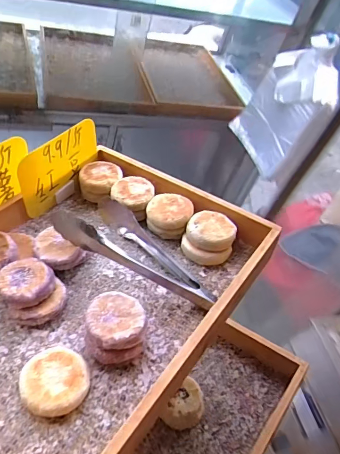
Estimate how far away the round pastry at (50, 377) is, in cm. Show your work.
Opposite edges: (18, 382), (90, 382)
True size ≈ 6.6 cm
Size in pixels = 90 - 18 = 72 px
Focal length ≈ 370 px
Distance from the camera = focal length · true size / size in pixels = 370 · 6.6 / 72 = 33.9 cm
